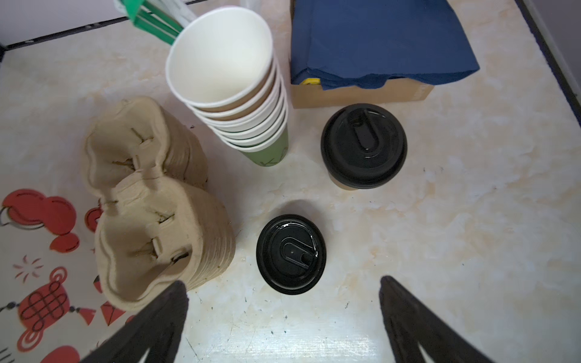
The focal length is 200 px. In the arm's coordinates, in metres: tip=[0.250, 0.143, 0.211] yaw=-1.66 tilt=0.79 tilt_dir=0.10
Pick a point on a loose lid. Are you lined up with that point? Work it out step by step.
Loose lid: pixel (290, 253)
Going straight down, the gripper lands at: (310, 262)
Error right in the image ≈ -0.026 m
Error up in the image ≈ 0.010 m
Image right, in the arm's axes = (cos(yaw), sin(yaw)) = (cos(-1.66), sin(-1.66)) = (-0.089, -0.996)
Image up, in the arm's axes = (-sin(yaw), cos(yaw)) = (0.996, -0.089)
Move = error right × image right + error up × image up = -0.026 × (-0.089, -0.996) + 0.010 × (0.996, -0.089) = (0.012, 0.025) m
New position = tip + move = (0.250, 0.143) + (0.012, 0.025) = (0.262, 0.168) m
Distance to move = √(0.012² + 0.025²) = 0.028 m
Lined up (within 0.02 m)? 0.028 ≥ 0.02, so no
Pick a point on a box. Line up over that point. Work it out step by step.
Box: pixel (362, 95)
Going straight down, the gripper lands at: (310, 262)
Error right in the image ≈ 0.086 m
Error up in the image ≈ 0.220 m
Image right, in the arm's axes = (cos(yaw), sin(yaw)) = (cos(-1.66), sin(-1.66)) = (-0.089, -0.996)
Image up, in the arm's axes = (-sin(yaw), cos(yaw)) = (0.996, -0.089)
Move = error right × image right + error up × image up = 0.086 × (-0.089, -0.996) + 0.220 × (0.996, -0.089) = (0.211, -0.105) m
New position = tip + move = (0.250, 0.143) + (0.211, -0.105) = (0.461, 0.038) m
Distance to move = √(0.211² + (-0.105)²) = 0.236 m
Lined up to begin with (within 0.02 m)? 0.236 ≥ 0.02, so no
